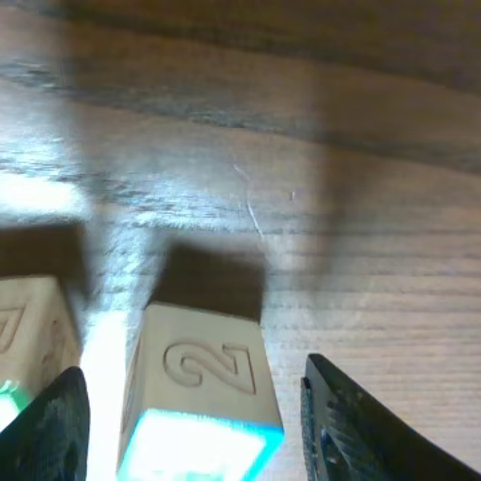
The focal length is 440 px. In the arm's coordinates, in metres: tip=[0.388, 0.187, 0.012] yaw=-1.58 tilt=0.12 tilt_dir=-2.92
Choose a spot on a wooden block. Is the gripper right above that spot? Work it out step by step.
Wooden block: pixel (202, 429)
Where the gripper would land: (183, 398)
Gap right in the picture ~ 0.004 m
Gap up in the picture ~ 0.004 m
Picture right, in the arm's axes = (cos(yaw), sin(yaw)) = (cos(-1.58), sin(-1.58)) = (-0.009, -1.000)
Picture up, in the arm's axes = (-sin(yaw), cos(yaw)) = (1.000, -0.009)
Move = gap right * picture right + gap up * picture up = 0.004 * (-0.009, -1.000) + 0.004 * (1.000, -0.009) = (0.004, -0.004) m
Goal = tip + move = (0.388, 0.187) + (0.004, -0.004) = (0.392, 0.183) m
Distance to move = sqrt(0.004**2 + (-0.004)**2) = 0.006 m
Lined up (within 0.02 m)? 0.006 < 0.02, so yes
